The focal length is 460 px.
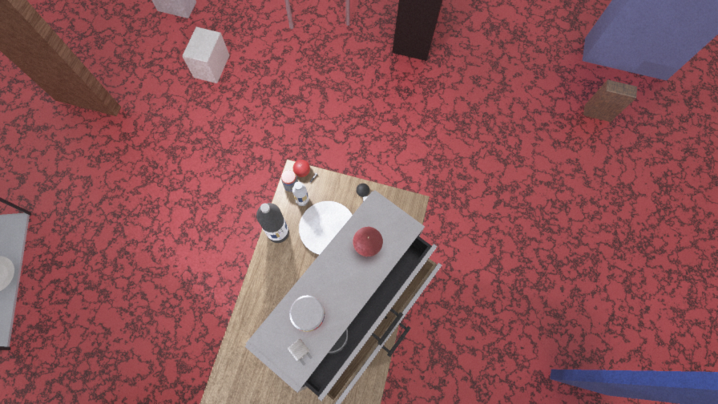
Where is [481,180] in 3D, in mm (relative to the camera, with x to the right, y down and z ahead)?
(729, -127, 2770)

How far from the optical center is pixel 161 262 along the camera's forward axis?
2.573 metres

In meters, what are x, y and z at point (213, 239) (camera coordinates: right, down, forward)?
(-0.822, 0.210, 2.622)

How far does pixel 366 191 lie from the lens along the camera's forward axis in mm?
1876

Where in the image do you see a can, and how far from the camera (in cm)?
[307,313], 113.4 cm

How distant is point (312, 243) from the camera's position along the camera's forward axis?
1.840 meters

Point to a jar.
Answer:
(288,179)

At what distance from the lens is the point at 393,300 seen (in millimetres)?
1197

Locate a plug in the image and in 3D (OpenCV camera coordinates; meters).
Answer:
[299, 350], at (-0.144, 0.359, 1.122)

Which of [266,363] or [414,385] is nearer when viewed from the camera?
[266,363]

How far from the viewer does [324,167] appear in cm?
278.2

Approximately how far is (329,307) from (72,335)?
6.417 feet

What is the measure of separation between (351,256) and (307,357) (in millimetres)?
273

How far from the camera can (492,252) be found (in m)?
2.624

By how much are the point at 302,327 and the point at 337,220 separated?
792 mm

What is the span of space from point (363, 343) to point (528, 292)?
5.496 ft

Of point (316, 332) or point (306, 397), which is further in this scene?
point (306, 397)

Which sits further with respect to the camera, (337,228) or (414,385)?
(414,385)

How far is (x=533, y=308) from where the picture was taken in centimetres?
252.5

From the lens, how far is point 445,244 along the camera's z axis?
8.645 ft

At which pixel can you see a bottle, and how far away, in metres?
(272, 222), 1.622 metres
